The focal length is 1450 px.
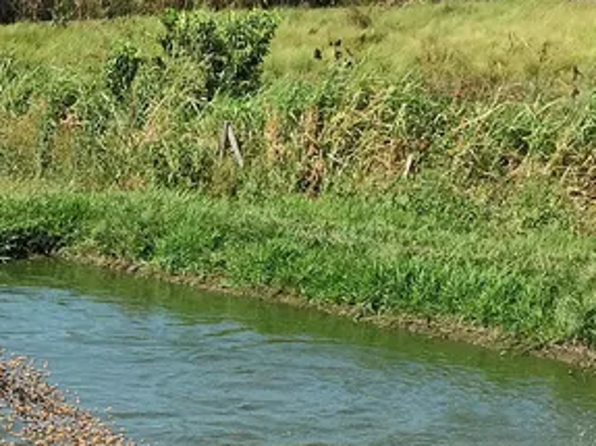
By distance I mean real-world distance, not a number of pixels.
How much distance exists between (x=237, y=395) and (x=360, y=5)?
20438 mm

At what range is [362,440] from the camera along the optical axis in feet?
27.4

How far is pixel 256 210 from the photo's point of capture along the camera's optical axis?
44.6ft

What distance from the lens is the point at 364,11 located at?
27.3m

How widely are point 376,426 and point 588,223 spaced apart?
5113mm

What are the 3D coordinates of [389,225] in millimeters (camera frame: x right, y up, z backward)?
(775, -18, -13084)

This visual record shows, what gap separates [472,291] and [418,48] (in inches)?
484

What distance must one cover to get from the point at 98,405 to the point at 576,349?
3573mm

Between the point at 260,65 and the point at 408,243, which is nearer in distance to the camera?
the point at 408,243

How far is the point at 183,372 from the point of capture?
9.53 meters

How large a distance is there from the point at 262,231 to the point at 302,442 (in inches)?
187

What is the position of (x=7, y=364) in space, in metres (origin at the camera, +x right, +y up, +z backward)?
(-1.84, -0.90, -9.11)

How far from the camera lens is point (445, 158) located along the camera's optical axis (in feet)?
46.6

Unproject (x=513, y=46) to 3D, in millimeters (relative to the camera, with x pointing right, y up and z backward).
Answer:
(3075, 2571, -22106)

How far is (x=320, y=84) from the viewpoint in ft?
51.1

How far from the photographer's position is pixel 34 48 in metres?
24.6

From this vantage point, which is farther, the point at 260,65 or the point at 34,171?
the point at 260,65

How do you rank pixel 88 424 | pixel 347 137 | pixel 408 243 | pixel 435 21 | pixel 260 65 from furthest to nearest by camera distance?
pixel 435 21, pixel 260 65, pixel 347 137, pixel 408 243, pixel 88 424

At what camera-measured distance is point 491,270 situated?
11.4 m

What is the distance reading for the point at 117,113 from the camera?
15661 mm

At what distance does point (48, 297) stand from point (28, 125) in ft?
15.5

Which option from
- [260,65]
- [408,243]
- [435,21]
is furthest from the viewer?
[435,21]

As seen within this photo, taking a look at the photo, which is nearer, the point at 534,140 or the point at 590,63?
the point at 534,140
